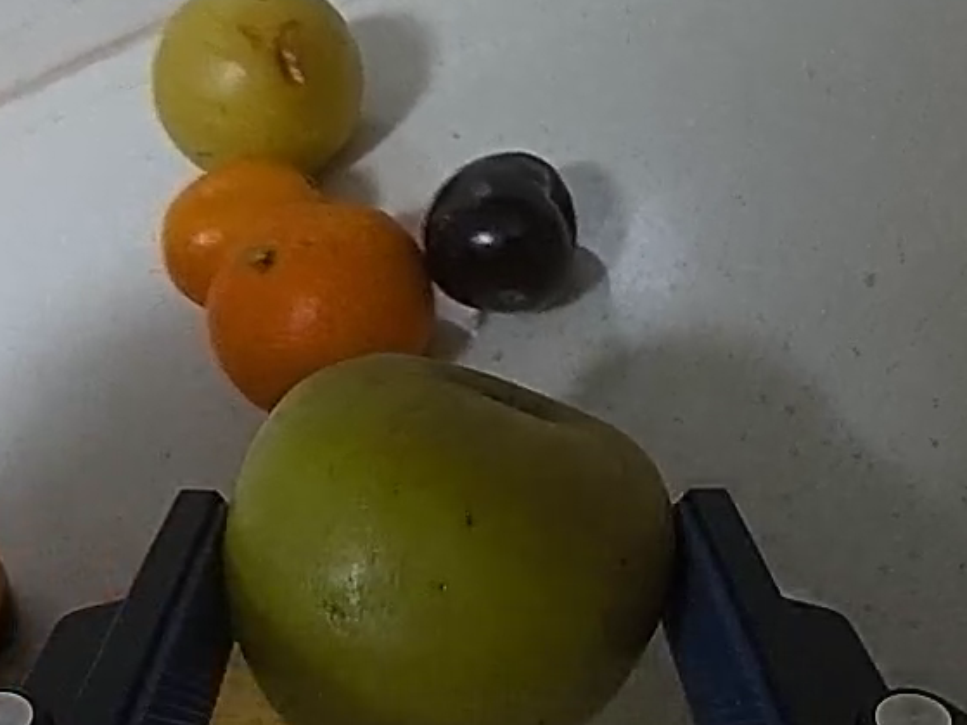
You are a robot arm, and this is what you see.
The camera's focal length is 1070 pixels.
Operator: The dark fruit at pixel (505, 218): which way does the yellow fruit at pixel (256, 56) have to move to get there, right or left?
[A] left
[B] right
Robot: [B]
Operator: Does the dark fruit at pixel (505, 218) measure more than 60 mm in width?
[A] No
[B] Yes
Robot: [A]
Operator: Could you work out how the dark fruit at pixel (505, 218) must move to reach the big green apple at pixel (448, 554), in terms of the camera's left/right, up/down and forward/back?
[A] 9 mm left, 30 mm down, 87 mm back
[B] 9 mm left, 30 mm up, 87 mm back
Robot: [A]
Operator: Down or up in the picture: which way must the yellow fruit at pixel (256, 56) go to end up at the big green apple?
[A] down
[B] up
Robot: [A]
